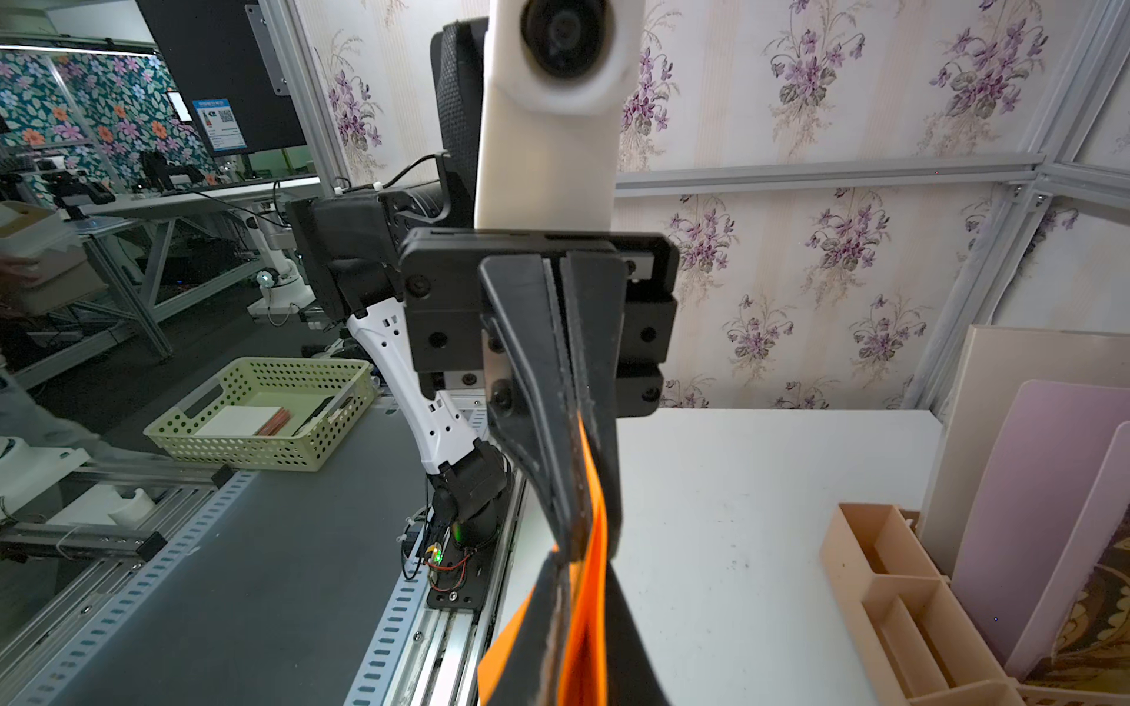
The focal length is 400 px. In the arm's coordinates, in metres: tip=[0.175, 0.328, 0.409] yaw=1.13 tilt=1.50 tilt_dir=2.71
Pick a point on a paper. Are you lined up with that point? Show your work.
Paper: at (587, 636)
Spot straight below the gripper: (571, 577)
Gap right in the image ≈ 0.004 m
Gap up in the image ≈ -0.021 m
Image right, in the arm's axes = (cos(yaw), sin(yaw)) = (cos(1.13), sin(1.13)) = (0.427, 0.904)
Image up, in the arm's axes = (-sin(yaw), cos(yaw)) = (-0.904, 0.427)
Move = gap right * image right + gap up * image up = 0.004 * (0.427, 0.904) + (-0.021) * (-0.904, 0.427) = (0.021, -0.005) m
New position = tip + move = (0.175, 0.328) + (0.021, -0.005) = (0.196, 0.323) m
Distance to move = sqrt(0.021^2 + (-0.005)^2) = 0.022 m
Lined up (within 0.02 m)? 0.022 >= 0.02, so no
